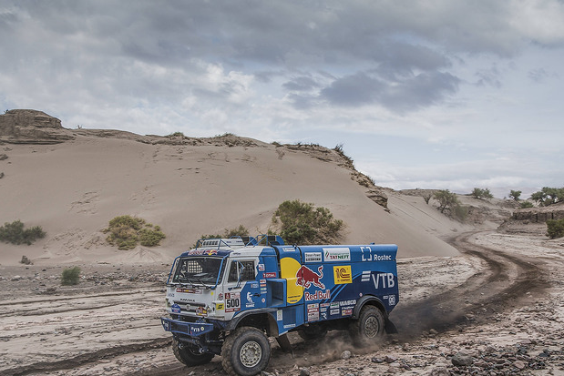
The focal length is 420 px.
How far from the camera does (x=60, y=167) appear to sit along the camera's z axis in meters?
45.7

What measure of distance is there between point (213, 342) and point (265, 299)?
143 centimetres

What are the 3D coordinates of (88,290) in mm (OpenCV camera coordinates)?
(-8582, 4589, 18517)

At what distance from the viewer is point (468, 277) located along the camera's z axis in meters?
22.1

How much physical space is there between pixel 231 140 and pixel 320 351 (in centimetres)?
4787

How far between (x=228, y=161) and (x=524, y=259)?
1247 inches

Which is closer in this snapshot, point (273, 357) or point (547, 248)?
point (273, 357)

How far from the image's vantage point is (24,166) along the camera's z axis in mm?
46058

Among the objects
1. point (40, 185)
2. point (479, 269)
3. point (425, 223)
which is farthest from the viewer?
point (425, 223)

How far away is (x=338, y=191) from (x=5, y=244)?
29.5 m

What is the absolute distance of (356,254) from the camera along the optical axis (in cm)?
1122

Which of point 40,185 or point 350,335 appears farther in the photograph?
point 40,185

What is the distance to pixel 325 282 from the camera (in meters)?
10.4

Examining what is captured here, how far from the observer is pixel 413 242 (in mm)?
35243

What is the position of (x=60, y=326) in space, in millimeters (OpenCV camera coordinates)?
(-6717, 4211, 12630)

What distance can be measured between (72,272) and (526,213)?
65.8 meters

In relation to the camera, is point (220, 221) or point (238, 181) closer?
point (220, 221)

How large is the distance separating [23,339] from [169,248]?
1996 cm

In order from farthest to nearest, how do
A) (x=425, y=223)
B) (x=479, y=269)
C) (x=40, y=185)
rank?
(x=425, y=223) > (x=40, y=185) > (x=479, y=269)

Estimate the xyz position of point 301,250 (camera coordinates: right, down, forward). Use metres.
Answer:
(0.47, 1.55, 10.17)

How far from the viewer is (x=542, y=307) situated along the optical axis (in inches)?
549

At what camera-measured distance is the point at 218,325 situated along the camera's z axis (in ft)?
27.8

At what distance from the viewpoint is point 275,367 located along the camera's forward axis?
9250mm
